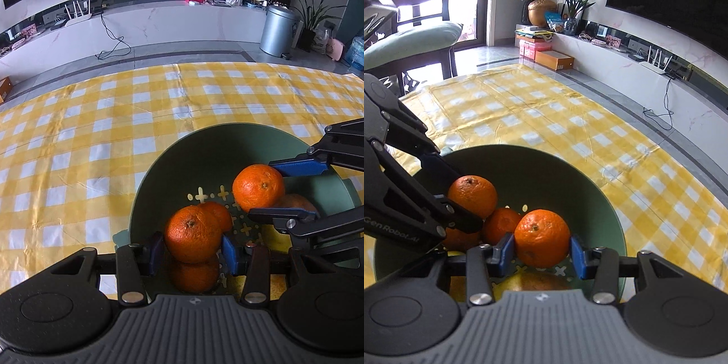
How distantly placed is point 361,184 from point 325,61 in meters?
1.957

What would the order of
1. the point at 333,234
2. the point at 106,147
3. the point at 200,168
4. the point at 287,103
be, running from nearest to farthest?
the point at 333,234 → the point at 200,168 → the point at 106,147 → the point at 287,103

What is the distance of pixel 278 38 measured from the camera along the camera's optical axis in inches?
45.27

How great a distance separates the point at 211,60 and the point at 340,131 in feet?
4.206

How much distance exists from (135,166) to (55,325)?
0.758 feet

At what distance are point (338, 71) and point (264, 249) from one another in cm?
213.8

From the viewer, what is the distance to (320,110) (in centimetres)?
33.7

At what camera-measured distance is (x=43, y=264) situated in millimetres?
195

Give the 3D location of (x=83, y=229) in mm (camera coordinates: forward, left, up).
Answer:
(219, 115, -54)

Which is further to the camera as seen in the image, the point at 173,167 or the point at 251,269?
the point at 173,167

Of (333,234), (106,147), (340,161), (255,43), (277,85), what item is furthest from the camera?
(255,43)

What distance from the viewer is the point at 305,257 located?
8.1 centimetres

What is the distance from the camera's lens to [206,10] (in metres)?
1.125

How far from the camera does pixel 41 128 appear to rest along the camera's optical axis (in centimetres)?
30.6

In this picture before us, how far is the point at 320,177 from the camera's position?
0.180 meters

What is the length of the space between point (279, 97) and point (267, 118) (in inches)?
3.16

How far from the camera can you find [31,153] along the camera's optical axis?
278mm

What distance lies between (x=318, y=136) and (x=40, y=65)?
177.8 cm

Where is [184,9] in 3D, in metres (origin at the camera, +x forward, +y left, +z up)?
(1.100, 0.005, 1.218)

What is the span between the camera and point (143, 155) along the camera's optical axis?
0.891 feet

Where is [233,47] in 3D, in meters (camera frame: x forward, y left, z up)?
(1.306, -0.369, 1.018)

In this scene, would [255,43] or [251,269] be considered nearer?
[251,269]

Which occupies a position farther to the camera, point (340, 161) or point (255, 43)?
point (255, 43)
